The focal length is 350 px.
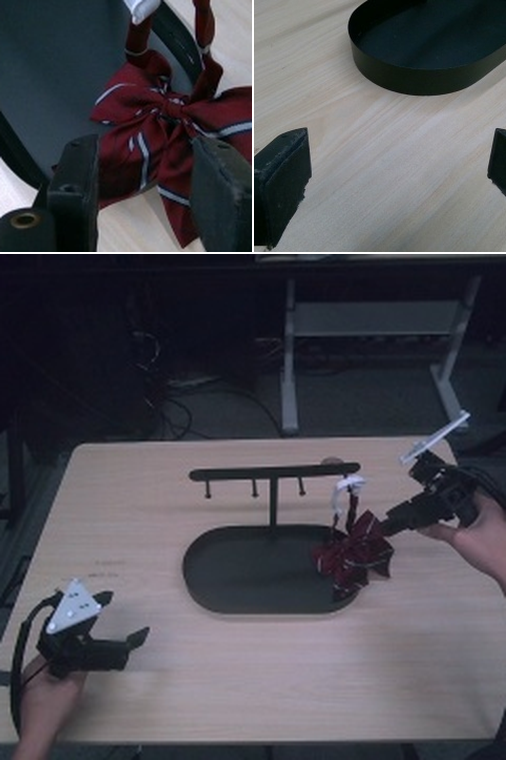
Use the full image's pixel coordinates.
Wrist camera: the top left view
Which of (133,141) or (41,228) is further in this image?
(133,141)

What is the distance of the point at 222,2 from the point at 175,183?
154 millimetres

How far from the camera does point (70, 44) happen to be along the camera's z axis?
0.283 metres

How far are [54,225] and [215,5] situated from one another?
0.834ft

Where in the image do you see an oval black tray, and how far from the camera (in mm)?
[36, 41], 288 mm

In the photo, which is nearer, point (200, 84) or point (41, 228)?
point (41, 228)

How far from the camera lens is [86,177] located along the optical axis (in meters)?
0.079

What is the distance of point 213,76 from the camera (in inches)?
7.86

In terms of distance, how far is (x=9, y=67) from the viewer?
285 mm

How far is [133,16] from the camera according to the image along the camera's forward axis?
0.147 m

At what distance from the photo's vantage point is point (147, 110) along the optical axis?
0.229 m

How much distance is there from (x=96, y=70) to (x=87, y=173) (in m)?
0.201

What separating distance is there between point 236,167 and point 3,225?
54 millimetres

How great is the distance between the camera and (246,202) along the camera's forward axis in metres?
0.071

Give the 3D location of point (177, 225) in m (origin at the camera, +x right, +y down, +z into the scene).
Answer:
(0.032, 0.063, 0.223)

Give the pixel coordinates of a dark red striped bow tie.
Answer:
[173, 126]

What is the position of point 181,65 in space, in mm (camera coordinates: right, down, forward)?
(41, -45, 264)

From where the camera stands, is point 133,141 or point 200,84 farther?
point 133,141

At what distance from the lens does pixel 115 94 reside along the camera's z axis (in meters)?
0.245
